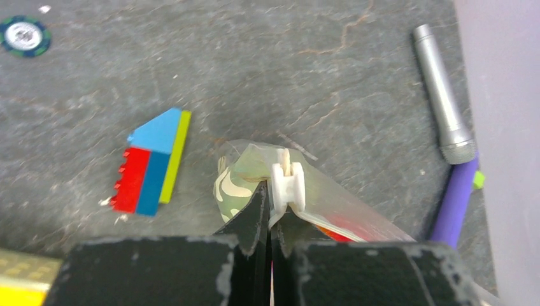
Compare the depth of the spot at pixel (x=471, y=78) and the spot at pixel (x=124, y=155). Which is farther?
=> The spot at pixel (x=471, y=78).
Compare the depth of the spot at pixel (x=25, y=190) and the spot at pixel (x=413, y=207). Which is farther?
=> The spot at pixel (x=413, y=207).
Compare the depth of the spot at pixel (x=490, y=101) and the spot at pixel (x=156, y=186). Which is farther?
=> The spot at pixel (x=490, y=101).
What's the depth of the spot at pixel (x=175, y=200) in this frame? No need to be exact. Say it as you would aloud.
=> Thirty-one centimetres.
